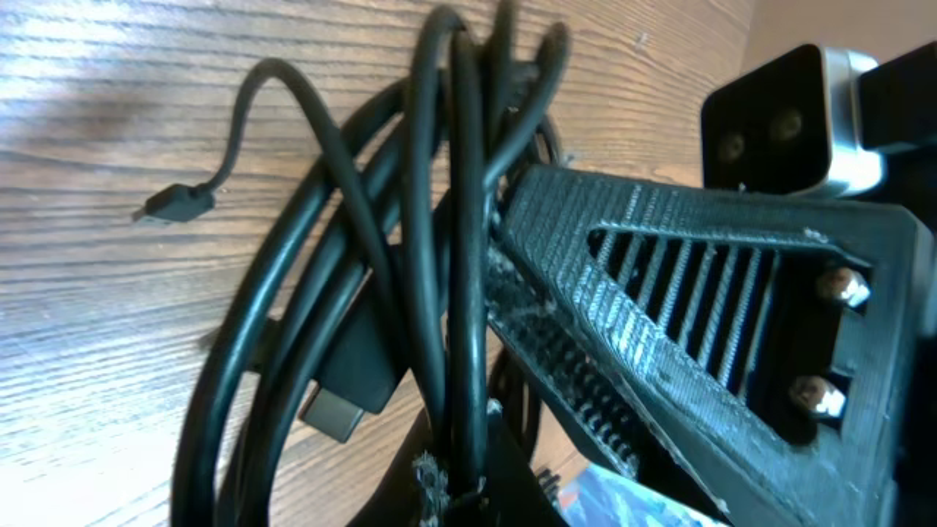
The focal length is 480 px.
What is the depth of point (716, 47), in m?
0.641
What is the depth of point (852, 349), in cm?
7.9
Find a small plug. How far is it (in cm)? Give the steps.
Location: (180, 202)
Edge pixels: (170, 186), (175, 221)
Size in the image = √((175 - 170)² + (221 - 186)²) = 35 px
Physical size ≈ 1.6 cm
Distance from the camera = focal length · physical size / size in the image = 480 · 1.6 / 35 = 21.9 cm
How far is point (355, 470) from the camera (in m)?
0.344
